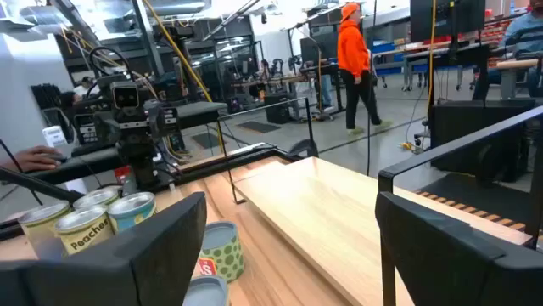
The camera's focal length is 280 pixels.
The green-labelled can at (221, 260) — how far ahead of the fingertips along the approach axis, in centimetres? 17.8 centimetres
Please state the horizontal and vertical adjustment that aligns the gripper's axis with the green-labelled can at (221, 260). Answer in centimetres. 7.0 centimetres left, 18.8 centimetres down
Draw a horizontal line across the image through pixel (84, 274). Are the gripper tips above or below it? above
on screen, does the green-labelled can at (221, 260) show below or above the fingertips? below
